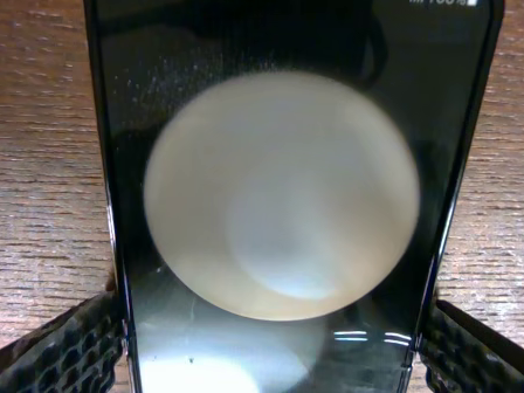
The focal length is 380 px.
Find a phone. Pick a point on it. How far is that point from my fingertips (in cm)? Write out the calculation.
Where the fingertips would meet: pixel (275, 317), depth ≈ 9.5 cm
Phone: pixel (391, 32), depth ≈ 6.7 cm
Ahead = object depth - fingertip depth = 6.7 - 9.5 = -2.8 cm
Right of the fingertips ≈ 2.1 cm
Down from the fingertips ≈ -6.1 cm
Total distance = √(ahead² + right² + down²) = √((-2.8)² + 2.1² + (-6.1)²) = 7.0 cm
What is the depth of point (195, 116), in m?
0.072
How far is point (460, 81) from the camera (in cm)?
7.2
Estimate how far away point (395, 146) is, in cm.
7.4
